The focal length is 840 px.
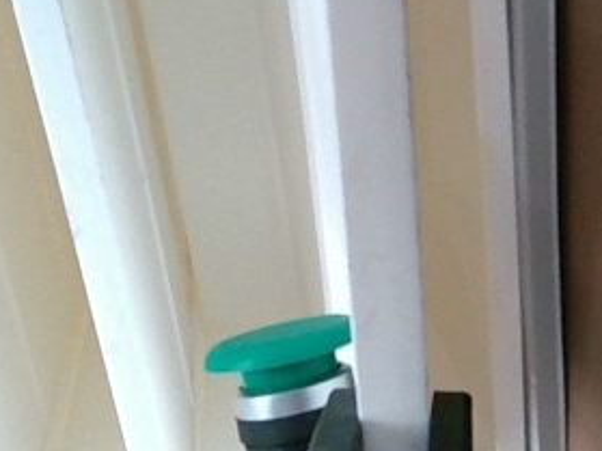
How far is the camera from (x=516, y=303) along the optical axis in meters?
0.309

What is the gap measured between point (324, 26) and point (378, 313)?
47 millimetres

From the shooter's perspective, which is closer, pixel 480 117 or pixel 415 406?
pixel 415 406

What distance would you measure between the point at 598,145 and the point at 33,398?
0.916ft

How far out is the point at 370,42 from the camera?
0.407 feet

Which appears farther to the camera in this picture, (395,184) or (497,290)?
(497,290)

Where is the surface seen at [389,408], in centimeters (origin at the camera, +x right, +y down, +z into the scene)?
(1.5, 3.1, 14.4)

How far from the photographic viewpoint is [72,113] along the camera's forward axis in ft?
0.823

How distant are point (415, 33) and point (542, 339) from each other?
4.89 inches

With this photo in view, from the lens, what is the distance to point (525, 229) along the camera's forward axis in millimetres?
293

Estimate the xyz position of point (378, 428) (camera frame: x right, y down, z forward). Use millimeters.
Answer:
(14, 34, 146)

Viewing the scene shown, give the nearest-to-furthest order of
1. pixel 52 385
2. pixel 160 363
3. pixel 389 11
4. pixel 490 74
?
pixel 389 11 < pixel 490 74 < pixel 160 363 < pixel 52 385

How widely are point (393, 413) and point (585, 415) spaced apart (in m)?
0.191

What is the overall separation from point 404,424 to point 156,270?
193mm

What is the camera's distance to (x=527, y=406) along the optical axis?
328mm

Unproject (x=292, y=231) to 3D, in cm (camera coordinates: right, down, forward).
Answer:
(-0.4, 0.3, 51.6)

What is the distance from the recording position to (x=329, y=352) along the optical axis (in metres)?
0.190

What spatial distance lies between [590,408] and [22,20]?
228 millimetres

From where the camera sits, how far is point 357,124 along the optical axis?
0.128 meters

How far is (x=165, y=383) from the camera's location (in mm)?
307

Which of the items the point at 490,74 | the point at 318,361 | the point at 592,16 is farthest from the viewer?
the point at 490,74

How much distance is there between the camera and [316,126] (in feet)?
0.466

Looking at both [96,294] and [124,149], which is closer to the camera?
[96,294]
